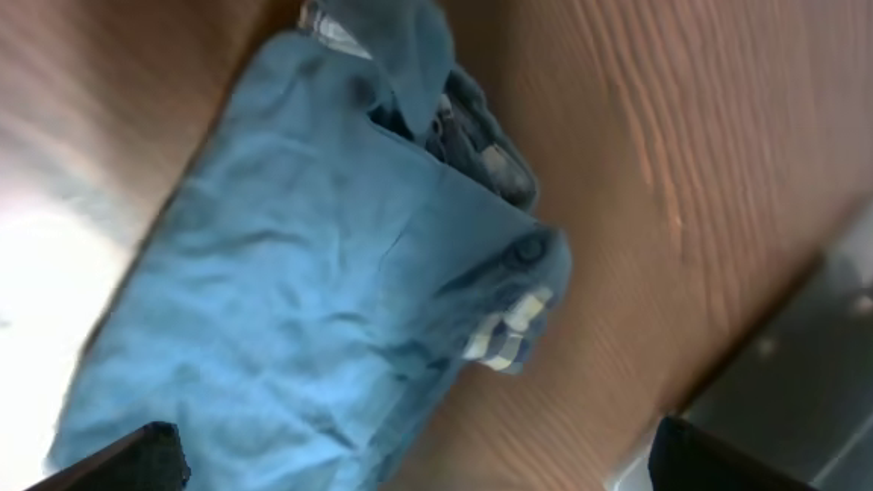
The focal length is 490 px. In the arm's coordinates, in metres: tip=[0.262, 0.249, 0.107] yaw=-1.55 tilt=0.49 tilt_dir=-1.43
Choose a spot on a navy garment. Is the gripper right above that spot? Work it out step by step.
Navy garment: pixel (338, 261)
Spot straight below the gripper: (275, 269)
Error right in the image ≈ 0.023 m
Error up in the image ≈ 0.001 m
Image right, in the arm's axes = (cos(yaw), sin(yaw)) = (cos(-1.55), sin(-1.55)) = (0.021, -1.000)
Image up, in the arm's axes = (-sin(yaw), cos(yaw)) = (1.000, 0.021)
Move = error right * image right + error up * image up = 0.023 * (0.021, -1.000) + 0.001 * (1.000, 0.021) = (0.001, -0.023) m
Target = tip + move = (0.262, 0.249) + (0.001, -0.023) = (0.263, 0.226) m
Distance to move = sqrt(0.001^2 + (-0.023)^2) = 0.023 m
Lined up (within 0.02 m)? 0.023 >= 0.02, so no
